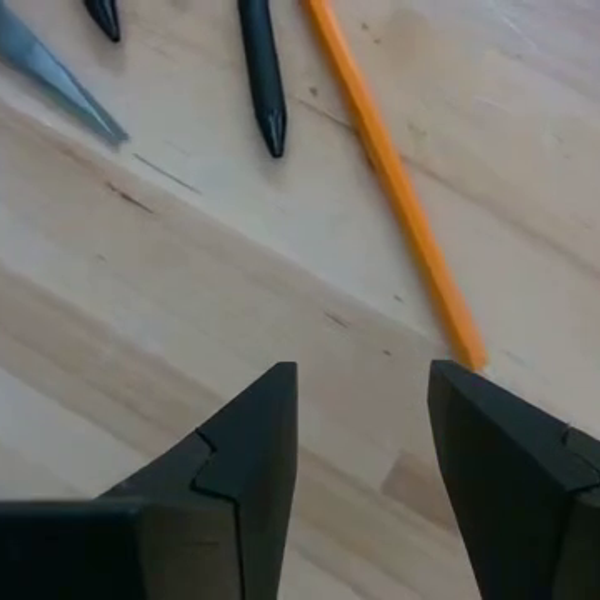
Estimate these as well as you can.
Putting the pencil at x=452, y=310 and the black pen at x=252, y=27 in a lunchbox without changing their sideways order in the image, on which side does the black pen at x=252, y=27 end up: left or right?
left
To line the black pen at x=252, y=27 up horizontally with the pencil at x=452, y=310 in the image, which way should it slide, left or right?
right
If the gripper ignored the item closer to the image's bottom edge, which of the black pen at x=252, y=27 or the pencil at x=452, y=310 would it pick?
the black pen
